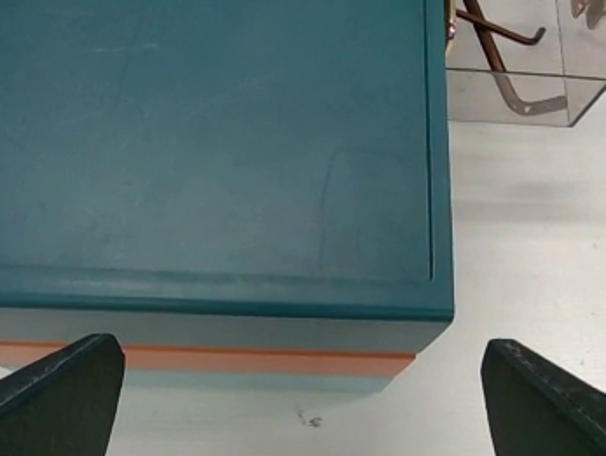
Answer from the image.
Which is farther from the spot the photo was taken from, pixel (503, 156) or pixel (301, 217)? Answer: pixel (503, 156)
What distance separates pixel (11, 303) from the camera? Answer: 0.247 metres or so.
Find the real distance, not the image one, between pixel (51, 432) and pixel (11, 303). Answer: 0.149 metres
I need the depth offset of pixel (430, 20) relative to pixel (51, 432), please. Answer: by 0.178 metres
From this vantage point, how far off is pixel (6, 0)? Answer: It's about 0.289 metres away.
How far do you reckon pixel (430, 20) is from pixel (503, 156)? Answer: approx 0.261 metres
